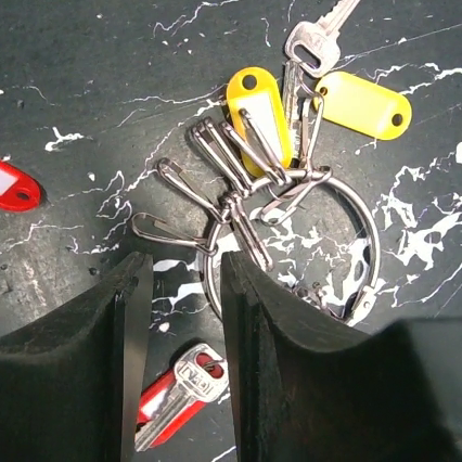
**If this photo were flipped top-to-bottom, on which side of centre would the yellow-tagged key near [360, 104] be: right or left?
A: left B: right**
B

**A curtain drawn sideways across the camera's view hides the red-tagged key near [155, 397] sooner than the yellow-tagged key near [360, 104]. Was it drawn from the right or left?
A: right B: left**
B

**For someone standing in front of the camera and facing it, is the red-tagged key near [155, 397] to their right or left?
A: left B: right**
B

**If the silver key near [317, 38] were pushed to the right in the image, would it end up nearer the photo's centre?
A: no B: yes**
A

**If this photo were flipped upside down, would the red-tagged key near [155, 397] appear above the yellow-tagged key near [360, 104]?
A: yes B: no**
A

